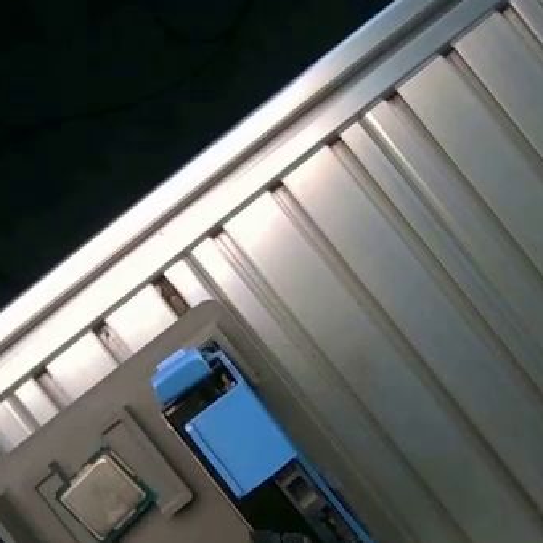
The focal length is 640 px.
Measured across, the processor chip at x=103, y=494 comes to 1.4 in.
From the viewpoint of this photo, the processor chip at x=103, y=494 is 12.4 in away.
